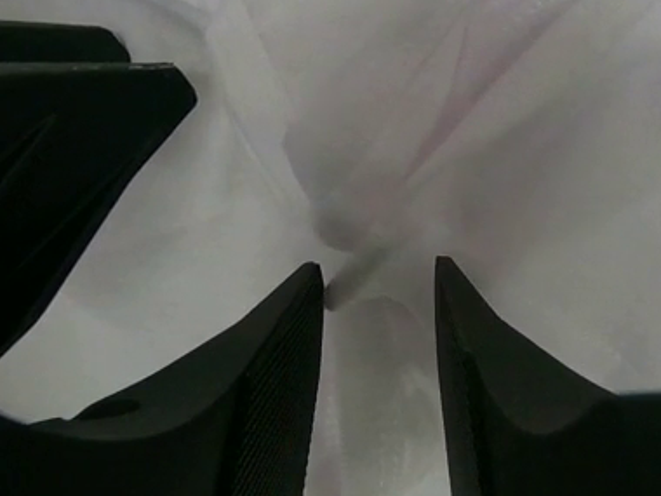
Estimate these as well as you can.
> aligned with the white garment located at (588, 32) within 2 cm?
no
